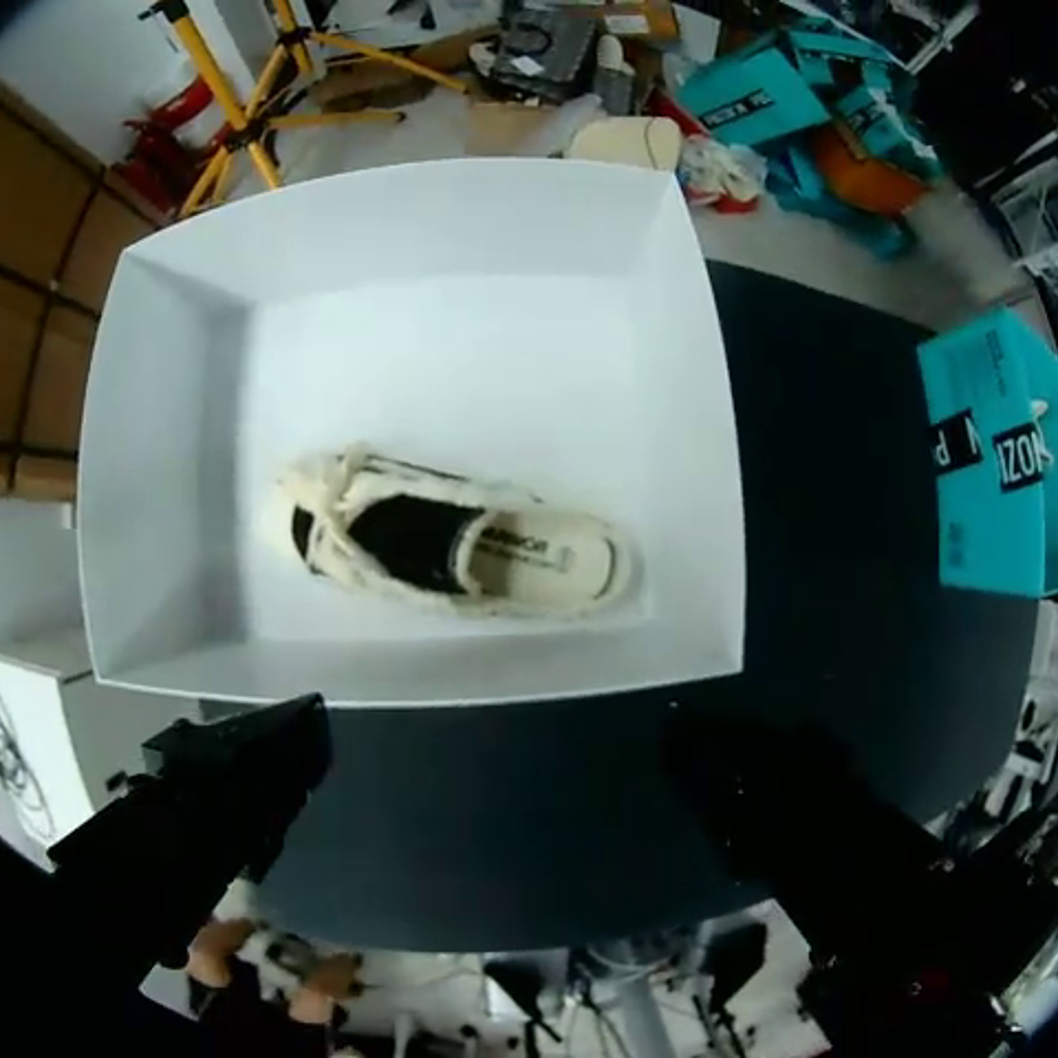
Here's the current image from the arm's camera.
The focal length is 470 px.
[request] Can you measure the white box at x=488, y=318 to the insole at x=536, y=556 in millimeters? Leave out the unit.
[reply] 193
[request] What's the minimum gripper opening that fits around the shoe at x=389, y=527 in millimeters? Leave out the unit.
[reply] 78
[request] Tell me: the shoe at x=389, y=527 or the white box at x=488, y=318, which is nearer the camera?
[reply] shoe
